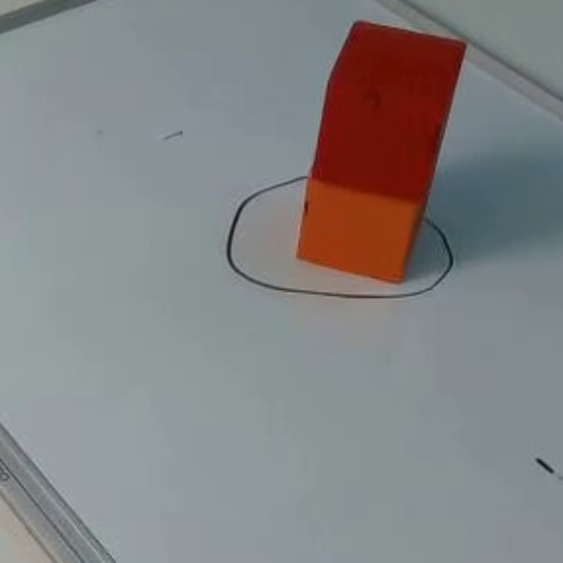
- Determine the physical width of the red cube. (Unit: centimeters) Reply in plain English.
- The true width of the red cube is 5.1 cm.
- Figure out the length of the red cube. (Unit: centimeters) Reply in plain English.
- The object referred to as the red cube is roughly 10.8 cm long.
